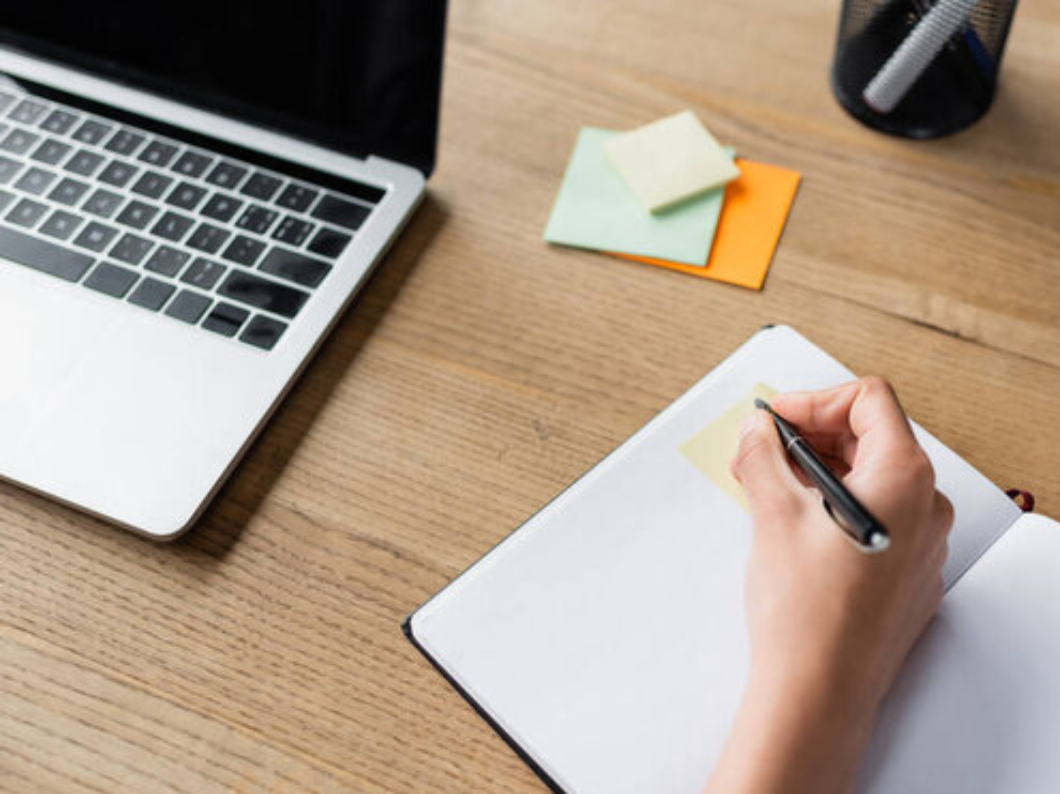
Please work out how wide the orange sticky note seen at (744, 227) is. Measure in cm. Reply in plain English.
The orange sticky note seen at (744, 227) measures 6.6 centimeters across.
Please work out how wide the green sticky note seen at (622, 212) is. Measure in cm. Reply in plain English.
The green sticky note seen at (622, 212) measures 7.6 centimeters across.
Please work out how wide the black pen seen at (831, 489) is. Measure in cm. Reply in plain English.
The black pen seen at (831, 489) measures 1.0 centimeters across.
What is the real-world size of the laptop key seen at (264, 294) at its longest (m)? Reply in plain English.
The estimate for the length of the laptop key seen at (264, 294) is 0.036 meters.
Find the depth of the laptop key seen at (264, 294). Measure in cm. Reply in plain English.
Measured from the camera, the laptop key seen at (264, 294) is 61.7 centimeters away.
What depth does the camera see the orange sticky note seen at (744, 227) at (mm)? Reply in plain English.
Measured from the camera, the orange sticky note seen at (744, 227) is 675 millimeters away.
